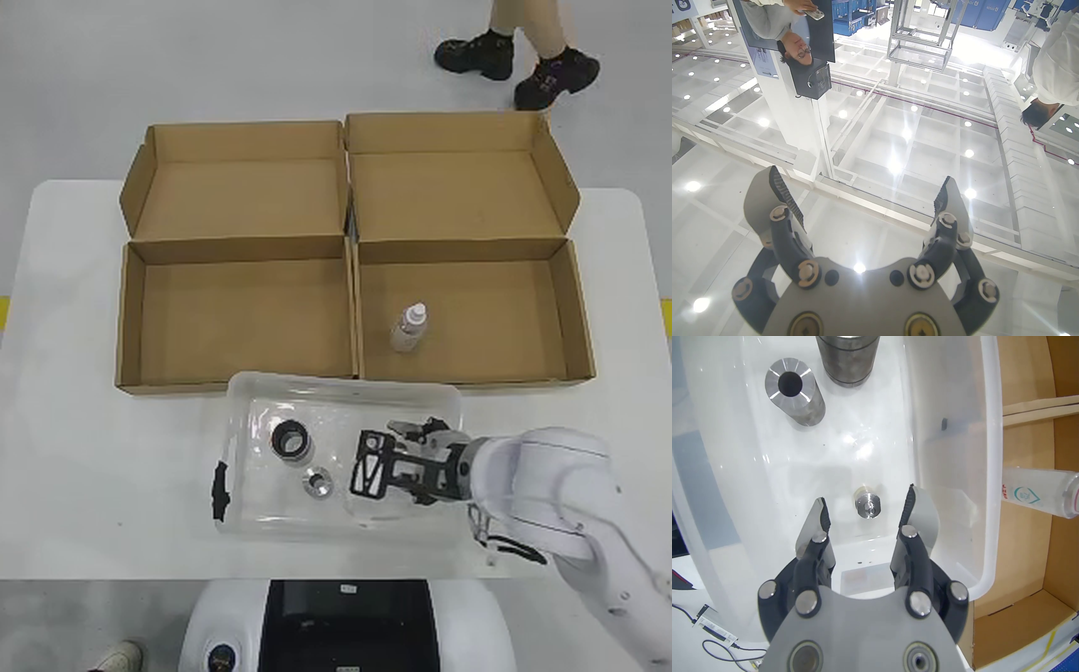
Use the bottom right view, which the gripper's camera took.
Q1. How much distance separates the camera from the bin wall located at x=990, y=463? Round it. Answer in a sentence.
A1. The camera sees the bin wall located at x=990, y=463 at a depth of 9 cm.

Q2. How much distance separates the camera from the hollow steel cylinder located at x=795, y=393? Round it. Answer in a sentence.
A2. The camera sees the hollow steel cylinder located at x=795, y=393 at a depth of 12 cm.

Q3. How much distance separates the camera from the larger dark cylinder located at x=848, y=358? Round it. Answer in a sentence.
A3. The camera sees the larger dark cylinder located at x=848, y=358 at a depth of 11 cm.

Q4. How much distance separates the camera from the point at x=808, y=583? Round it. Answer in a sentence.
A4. The camera sees the point at x=808, y=583 at a depth of 6 cm.

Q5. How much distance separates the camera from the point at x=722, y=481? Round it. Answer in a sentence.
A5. The camera sees the point at x=722, y=481 at a depth of 17 cm.

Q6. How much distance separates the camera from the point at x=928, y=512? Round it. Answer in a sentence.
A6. The camera sees the point at x=928, y=512 at a depth of 10 cm.

